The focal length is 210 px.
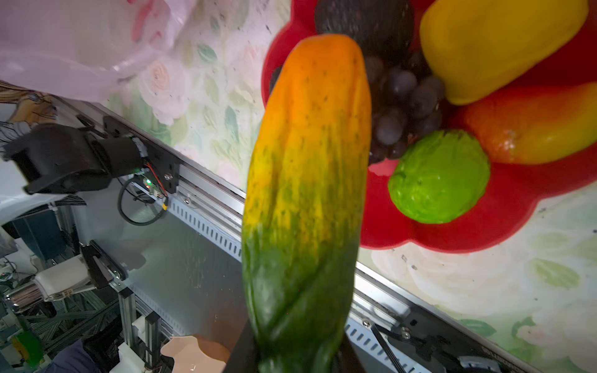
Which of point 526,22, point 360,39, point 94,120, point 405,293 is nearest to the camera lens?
point 526,22

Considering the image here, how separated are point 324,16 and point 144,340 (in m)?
0.864

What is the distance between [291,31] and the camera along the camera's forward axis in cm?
18.1

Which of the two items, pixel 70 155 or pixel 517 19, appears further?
pixel 70 155

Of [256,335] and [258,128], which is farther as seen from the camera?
[258,128]

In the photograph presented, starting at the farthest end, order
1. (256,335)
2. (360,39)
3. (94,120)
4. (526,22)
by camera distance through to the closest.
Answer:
(94,120), (360,39), (526,22), (256,335)

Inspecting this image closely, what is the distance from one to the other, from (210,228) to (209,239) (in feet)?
0.075

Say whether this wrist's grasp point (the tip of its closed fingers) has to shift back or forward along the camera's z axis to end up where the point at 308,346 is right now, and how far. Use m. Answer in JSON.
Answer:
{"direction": "back", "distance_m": 0.022}

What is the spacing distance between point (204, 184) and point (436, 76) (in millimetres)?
331

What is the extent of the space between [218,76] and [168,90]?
0.103 meters

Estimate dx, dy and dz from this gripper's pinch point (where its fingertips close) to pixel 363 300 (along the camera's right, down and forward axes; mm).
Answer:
(97, 88, 197)

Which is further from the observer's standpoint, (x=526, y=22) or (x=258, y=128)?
(x=258, y=128)

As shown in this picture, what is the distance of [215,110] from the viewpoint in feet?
0.973

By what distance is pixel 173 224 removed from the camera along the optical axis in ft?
1.391

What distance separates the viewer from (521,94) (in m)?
0.140

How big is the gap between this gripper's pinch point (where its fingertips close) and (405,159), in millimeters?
134

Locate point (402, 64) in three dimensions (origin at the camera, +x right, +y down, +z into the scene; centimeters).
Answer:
(8.5, -9.4, 16.3)

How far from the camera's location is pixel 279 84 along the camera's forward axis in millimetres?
89

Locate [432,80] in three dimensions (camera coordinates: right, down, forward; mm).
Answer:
(93, -71, 139)

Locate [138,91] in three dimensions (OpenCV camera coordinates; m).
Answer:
(-0.259, -0.161, 0.350)

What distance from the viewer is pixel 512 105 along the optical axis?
0.460 feet

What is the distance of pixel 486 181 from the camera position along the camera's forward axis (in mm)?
147

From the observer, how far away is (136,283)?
59.0 cm

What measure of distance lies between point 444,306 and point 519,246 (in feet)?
0.327

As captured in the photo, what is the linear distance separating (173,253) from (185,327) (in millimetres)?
219

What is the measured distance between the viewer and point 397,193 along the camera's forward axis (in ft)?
0.552

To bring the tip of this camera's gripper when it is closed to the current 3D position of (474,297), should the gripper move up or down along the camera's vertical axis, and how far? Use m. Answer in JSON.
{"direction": "down", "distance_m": 0.056}
